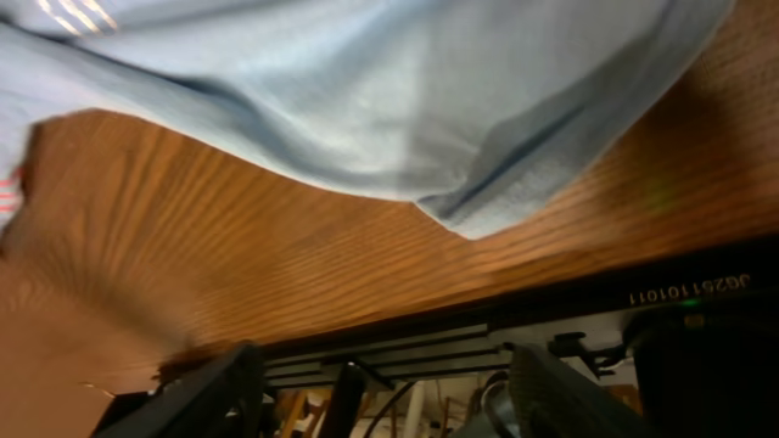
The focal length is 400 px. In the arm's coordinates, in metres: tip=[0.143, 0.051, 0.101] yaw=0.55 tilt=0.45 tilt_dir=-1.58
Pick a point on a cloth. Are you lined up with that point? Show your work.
Cloth: at (442, 104)
Where the gripper would land: (451, 118)
Gap right in the picture ≈ -0.004 m
Gap up in the picture ≈ 0.006 m
Picture right, in the arm's axes = (cos(yaw), sin(yaw)) = (cos(0.55), sin(0.55)) = (0.853, 0.523)
Picture up, in the arm's axes = (-sin(yaw), cos(yaw)) = (-0.523, 0.853)
Move = gap right · picture right + gap up · picture up = -0.004 · (0.853, 0.523) + 0.006 · (-0.523, 0.853) = (-0.007, 0.003) m
New position = tip + move = (0.143, 0.051) + (-0.007, 0.003) = (0.136, 0.054) m
Length of the move = √((-0.007)² + 0.003²) = 0.008 m
Lined up (within 0.02 m)? 0.008 < 0.02, so yes
